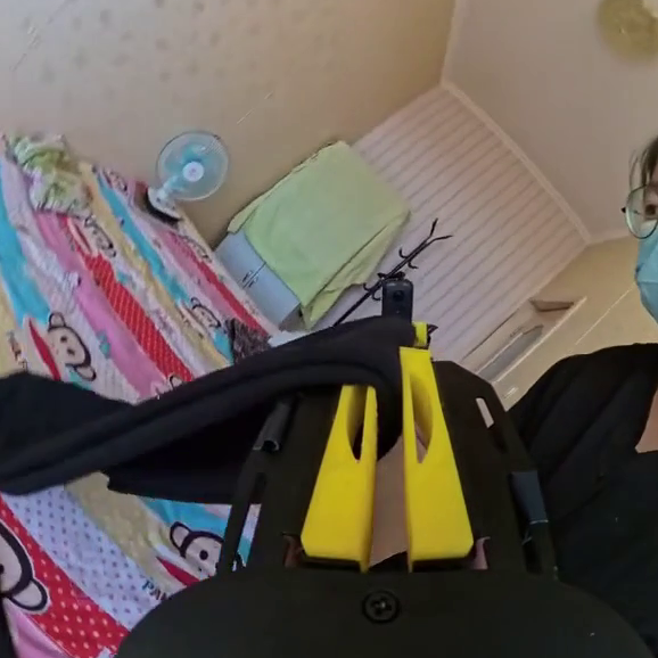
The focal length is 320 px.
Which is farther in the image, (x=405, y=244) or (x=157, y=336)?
(x=405, y=244)

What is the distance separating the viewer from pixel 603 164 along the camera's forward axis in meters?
1.791

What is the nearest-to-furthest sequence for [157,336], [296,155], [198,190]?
[157,336] < [198,190] < [296,155]

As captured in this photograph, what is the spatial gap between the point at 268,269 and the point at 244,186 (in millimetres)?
716

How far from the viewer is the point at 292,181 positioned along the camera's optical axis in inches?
103.56

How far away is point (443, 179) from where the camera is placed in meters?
2.739

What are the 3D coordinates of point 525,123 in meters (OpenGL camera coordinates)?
(1.683, 1.964, -2.251)

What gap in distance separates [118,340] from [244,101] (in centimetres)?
167.1

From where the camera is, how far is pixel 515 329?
9.129ft

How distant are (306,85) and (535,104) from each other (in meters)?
1.869

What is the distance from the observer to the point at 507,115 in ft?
7.767

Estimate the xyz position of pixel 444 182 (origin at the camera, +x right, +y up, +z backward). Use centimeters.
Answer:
(103.4, 140.9, -274.0)

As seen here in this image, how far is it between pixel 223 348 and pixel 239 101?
1536mm

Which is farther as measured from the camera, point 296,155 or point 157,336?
point 296,155

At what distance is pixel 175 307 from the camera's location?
4.002ft

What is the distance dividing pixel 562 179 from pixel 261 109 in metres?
2.718

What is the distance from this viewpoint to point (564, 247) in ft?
8.585

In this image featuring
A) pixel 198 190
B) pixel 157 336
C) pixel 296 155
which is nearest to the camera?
pixel 157 336

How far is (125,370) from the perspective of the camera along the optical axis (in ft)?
2.674

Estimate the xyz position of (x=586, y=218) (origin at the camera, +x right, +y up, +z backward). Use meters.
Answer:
(2.512, 1.205, -2.435)

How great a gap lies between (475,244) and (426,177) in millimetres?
793

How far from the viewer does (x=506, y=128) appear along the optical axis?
252.4 cm

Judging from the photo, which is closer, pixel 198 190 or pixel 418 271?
pixel 198 190
